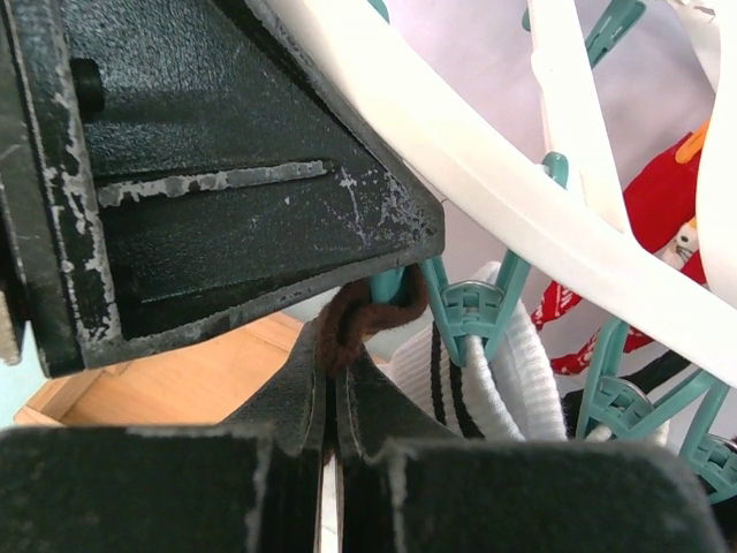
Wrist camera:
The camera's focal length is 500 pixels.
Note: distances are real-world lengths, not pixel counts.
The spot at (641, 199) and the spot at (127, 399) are 53.8 cm apart.
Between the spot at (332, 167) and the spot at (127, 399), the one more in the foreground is the spot at (332, 167).
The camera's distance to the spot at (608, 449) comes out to 3.4 cm.
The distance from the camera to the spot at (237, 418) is 8.0 cm.
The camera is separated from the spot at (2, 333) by 5.9 cm.
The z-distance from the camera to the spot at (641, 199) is 44.5 cm.
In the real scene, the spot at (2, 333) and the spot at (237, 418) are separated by 3.6 cm, point to point.
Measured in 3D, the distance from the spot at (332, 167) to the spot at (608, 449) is 7.4 cm.
